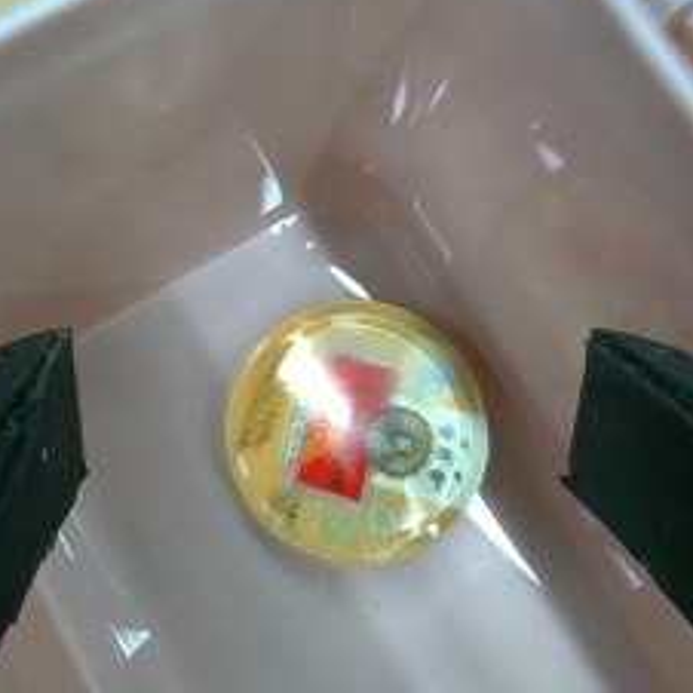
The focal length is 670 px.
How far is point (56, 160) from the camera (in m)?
0.121
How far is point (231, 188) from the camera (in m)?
0.172
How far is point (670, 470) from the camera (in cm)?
7.6
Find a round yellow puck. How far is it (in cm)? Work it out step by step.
Pixel: (357, 418)
Opposite edges: (225, 432), (486, 432)
Size in pixels = 486 - 225 = 261 px
Physical size: about 7.2 cm
Distance from the camera = focal length * physical size / size in pixels = 670 * 7.2 / 261 = 18.5 cm
